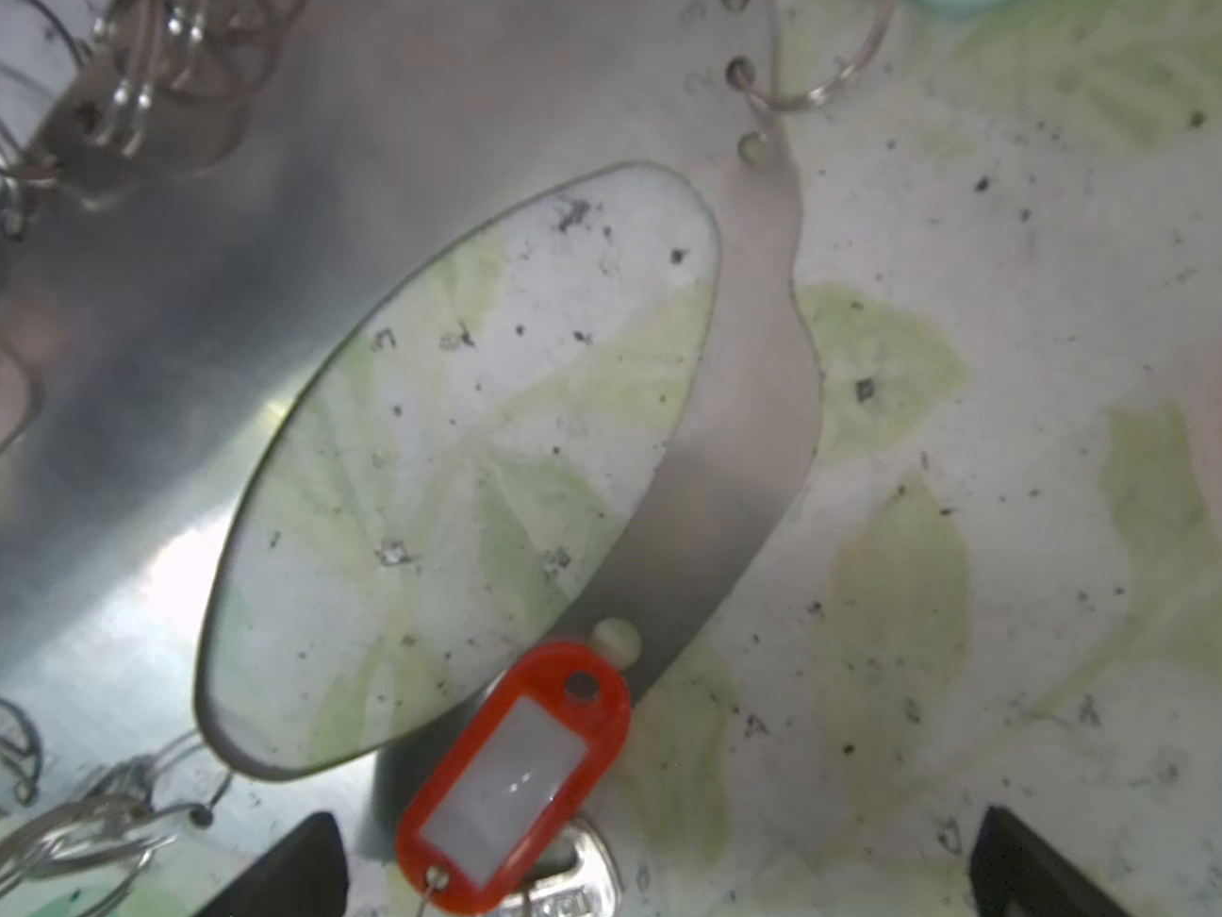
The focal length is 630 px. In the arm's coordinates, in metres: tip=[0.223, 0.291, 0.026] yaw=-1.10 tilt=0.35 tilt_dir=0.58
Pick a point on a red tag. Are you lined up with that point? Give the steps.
Red tag: pixel (515, 778)
Spot straight below the gripper: (652, 790)
Gap right in the image ~ -0.022 m
Gap up in the image ~ 0.006 m
Image right, in the arm's axes = (cos(yaw), sin(yaw)) = (cos(-1.10), sin(-1.10)) = (0.454, -0.891)
Image up, in the arm's axes = (-sin(yaw), cos(yaw)) = (0.891, 0.454)
Move = gap right * image right + gap up * image up = -0.022 * (0.454, -0.891) + 0.006 * (0.891, 0.454) = (-0.005, 0.022) m
Goal = tip + move = (0.223, 0.291) + (-0.005, 0.022) = (0.218, 0.313) m
Distance to move = sqrt((-0.005)**2 + 0.022**2) = 0.023 m
Lined up (within 0.02 m)? 0.023 >= 0.02, so no
